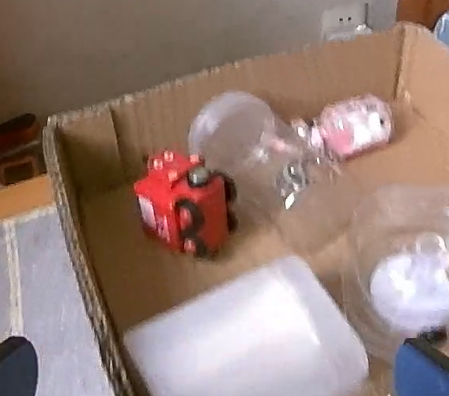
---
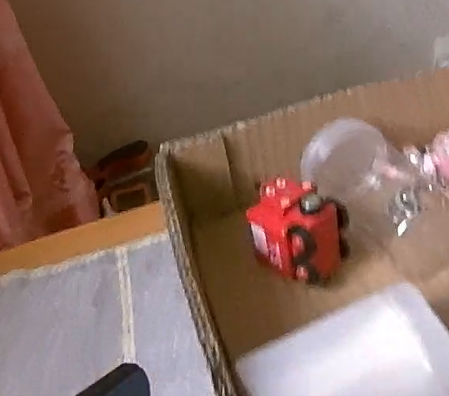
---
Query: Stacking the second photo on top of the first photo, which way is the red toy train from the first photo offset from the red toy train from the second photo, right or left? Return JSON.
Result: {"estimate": "left"}
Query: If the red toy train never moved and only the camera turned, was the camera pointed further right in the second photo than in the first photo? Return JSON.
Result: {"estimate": "no"}
